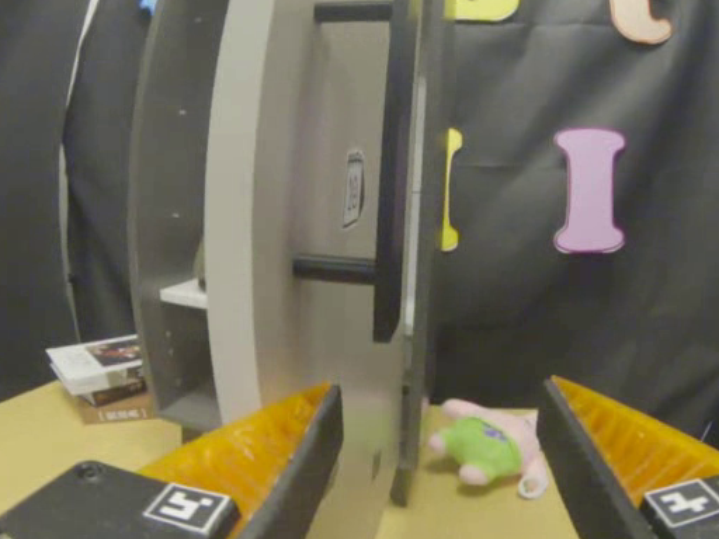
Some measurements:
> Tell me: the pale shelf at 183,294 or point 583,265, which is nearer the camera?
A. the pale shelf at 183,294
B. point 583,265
A
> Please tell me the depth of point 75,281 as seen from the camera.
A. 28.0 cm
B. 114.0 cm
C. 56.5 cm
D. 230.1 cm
B
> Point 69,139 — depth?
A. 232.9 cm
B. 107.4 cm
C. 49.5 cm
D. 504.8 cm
B
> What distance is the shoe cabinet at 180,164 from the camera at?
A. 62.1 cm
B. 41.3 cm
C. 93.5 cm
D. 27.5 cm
A
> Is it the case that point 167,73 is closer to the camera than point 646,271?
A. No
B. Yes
B
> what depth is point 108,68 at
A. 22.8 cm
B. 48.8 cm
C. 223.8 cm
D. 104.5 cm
D
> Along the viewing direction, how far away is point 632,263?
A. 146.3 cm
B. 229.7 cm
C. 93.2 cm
C
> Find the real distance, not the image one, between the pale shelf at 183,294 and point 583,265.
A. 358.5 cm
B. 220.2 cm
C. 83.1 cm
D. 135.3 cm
C
